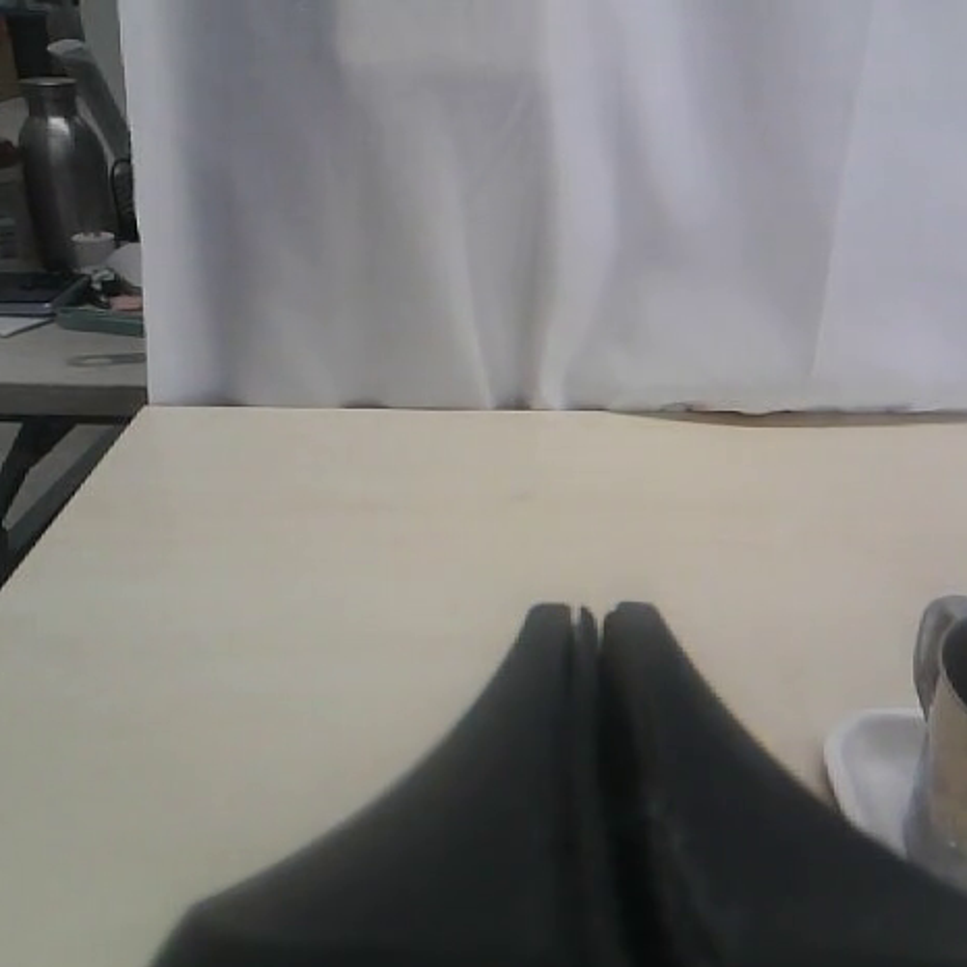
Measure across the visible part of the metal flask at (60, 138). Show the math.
True size ≈ 14.5 cm
Endpoints: (49, 77), (77, 232)
Size in pixels = sqrt((77 - 49)^2 + (232 - 77)^2) = 158 px
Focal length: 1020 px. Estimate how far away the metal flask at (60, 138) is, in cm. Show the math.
Depth = focal length * true size / size in pixels = 1020 * 14.5 / 158 = 93.6 cm
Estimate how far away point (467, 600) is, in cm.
49.9
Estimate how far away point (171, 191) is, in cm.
62.1
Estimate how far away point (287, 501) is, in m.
0.578
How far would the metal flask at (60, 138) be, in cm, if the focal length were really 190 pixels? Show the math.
Depth = focal length * true size / size in pixels = 190 * 14.5 / 158 = 17.4 cm
